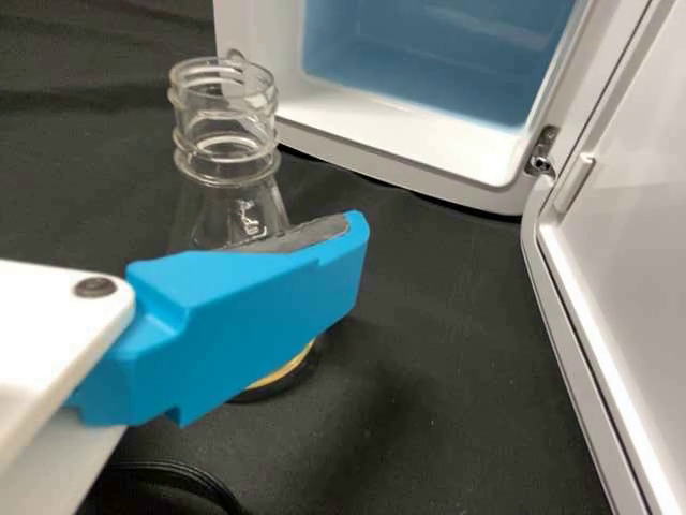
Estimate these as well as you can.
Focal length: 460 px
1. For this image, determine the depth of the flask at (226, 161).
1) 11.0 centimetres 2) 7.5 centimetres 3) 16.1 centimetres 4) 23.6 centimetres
3
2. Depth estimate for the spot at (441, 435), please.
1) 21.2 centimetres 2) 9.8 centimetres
1
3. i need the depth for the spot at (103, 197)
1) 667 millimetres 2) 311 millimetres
2
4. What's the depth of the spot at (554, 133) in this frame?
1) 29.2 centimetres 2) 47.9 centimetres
1
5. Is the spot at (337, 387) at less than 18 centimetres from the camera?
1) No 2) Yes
1
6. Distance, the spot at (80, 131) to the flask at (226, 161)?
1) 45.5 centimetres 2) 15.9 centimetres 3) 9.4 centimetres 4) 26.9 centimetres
4
